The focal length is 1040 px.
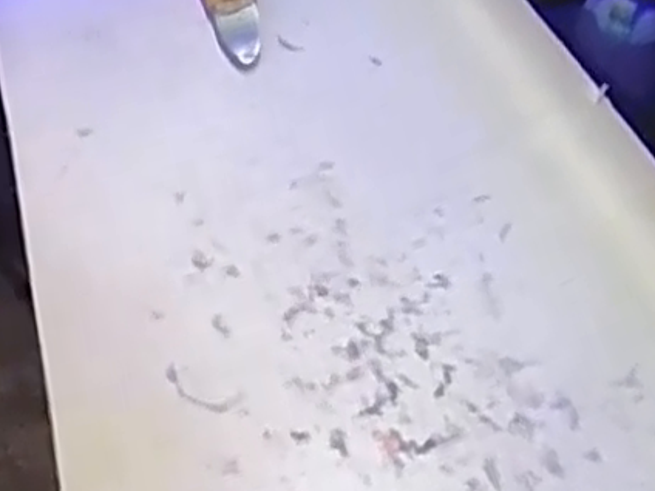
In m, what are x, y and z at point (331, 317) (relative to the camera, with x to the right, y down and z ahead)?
(0.001, 0.027, 0.415)

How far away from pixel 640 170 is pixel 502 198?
63 millimetres

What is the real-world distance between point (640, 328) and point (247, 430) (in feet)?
0.49

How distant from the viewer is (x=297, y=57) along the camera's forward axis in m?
0.51

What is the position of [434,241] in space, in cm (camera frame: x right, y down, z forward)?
(4.3, -0.2, 43.5)

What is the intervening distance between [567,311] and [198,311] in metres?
0.14

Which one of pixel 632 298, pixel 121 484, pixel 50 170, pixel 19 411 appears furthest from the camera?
pixel 19 411

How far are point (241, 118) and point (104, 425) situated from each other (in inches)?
6.58

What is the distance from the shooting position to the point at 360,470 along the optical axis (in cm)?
36.9

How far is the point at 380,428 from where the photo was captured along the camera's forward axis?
0.38 m

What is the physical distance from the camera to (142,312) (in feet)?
1.36

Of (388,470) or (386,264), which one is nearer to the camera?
(388,470)

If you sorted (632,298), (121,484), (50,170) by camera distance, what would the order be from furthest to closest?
(50,170) → (632,298) → (121,484)

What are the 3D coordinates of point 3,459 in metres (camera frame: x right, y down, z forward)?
(-0.366, 0.240, 1.191)

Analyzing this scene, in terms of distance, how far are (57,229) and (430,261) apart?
0.16m

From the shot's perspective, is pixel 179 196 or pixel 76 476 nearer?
pixel 76 476

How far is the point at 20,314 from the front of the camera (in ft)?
4.23

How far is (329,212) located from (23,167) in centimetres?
14.2

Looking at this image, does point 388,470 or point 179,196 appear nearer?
point 388,470

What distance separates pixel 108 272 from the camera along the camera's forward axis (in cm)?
43.0

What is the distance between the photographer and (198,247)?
435 millimetres

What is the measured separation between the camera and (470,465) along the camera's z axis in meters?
0.37

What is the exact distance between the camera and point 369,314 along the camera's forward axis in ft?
1.36
